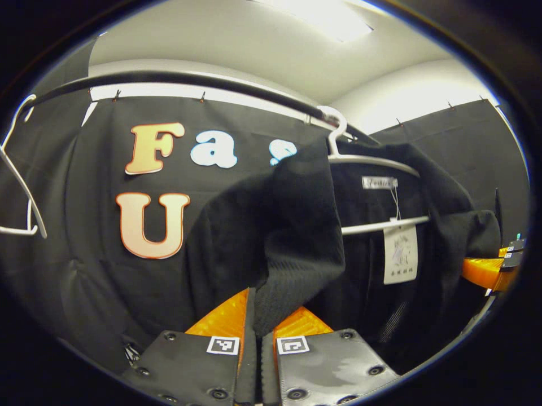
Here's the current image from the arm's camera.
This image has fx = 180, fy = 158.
Is distance camera to the paper tag at pixel (401, 253) smaller than 40 centimetres? Return JSON.
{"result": true}

i need the depth for the black ribbed-collar jacket at pixel (293, 248)
[centimeters] Roughly is fine. Return JSON.
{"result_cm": 16}

Based on this photo, what's the distance between the paper tag at pixel (401, 253) and point (126, 145)? [centimeters] Roughly is fine. Return JSON.
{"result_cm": 99}

Report the depth value at point (157, 251). [centimeters] Roughly is fine. Return JSON.
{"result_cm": 59}

I want to know how far point (127, 278) is from the camera. [centimeters] Roughly is fine. Return JSON.
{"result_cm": 51}

